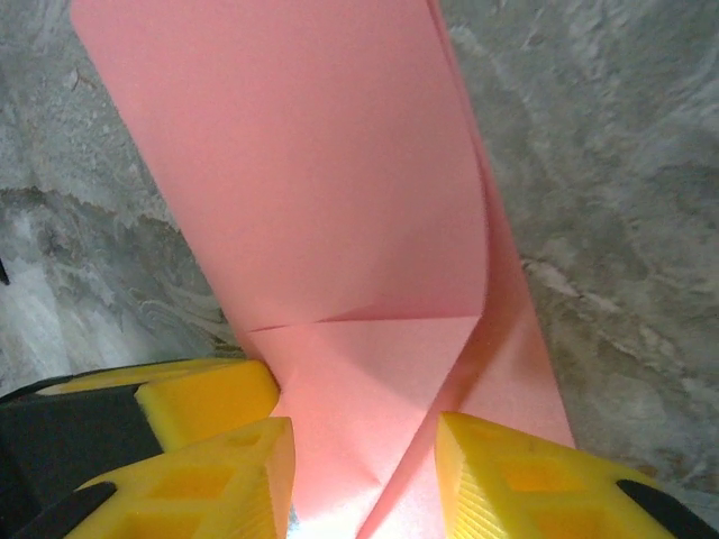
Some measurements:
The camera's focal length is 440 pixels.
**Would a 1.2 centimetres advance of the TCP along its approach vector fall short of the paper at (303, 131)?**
Yes

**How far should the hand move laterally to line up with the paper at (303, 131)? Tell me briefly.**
Probably 1.3 centimetres to the left.

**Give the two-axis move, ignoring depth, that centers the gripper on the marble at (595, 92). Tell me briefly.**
Move 3.1 centimetres to the right and 6.8 centimetres up.

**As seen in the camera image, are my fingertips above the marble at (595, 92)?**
No.

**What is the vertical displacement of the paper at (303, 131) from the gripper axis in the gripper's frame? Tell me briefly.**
Just 5.8 centimetres up.

